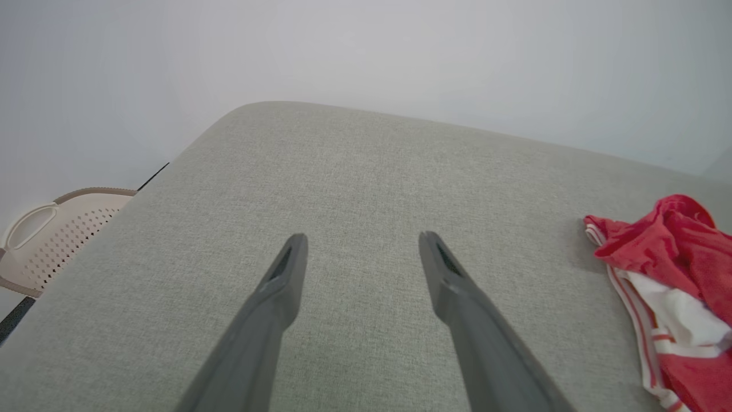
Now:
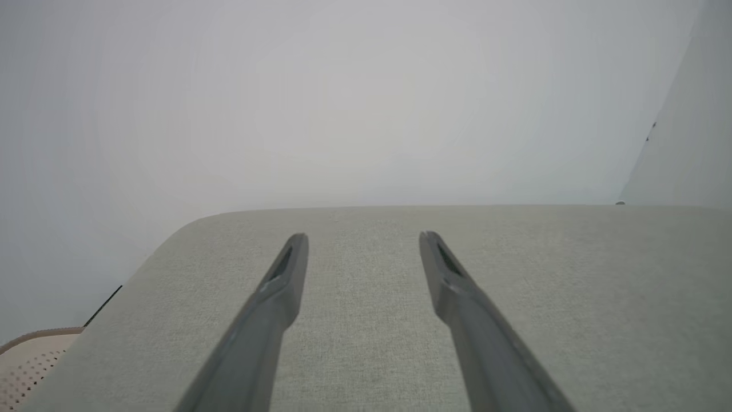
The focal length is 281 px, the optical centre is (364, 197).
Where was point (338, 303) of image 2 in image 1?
[400, 203]
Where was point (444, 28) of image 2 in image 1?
out of view
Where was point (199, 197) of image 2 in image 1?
[254, 82]
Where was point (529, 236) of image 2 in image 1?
[610, 182]
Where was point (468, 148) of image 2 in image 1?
[557, 78]
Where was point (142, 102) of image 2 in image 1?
out of view
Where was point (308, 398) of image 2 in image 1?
[368, 279]
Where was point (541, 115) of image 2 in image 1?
[654, 55]
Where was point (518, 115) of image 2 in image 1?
[629, 48]
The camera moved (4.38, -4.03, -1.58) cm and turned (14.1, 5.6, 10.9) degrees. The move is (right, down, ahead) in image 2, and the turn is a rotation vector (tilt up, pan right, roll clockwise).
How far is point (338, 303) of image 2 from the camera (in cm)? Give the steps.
In image 1: (400, 203)
Lens distortion: small
Corrected for the turn = (400, 203) rotated by (-14.1, -5.6, -10.9) degrees = (380, 269)
Shift in x = 380 - 338 = 42 px
Pixels from centre = 380 - 364 = 16 px
Depth = (focal length · move right - pixels from centre · move ahead) / shift = (281 · 4.38 - 16 · (-1.58)) / 42 = (1230.78 - (-25.28)) / 42 = 1256.06 / 42 = 29.9 cm
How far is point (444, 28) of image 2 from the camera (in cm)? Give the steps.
In image 1: out of view, so can't triangulate
Depth by eye ≈ 47.1 cm
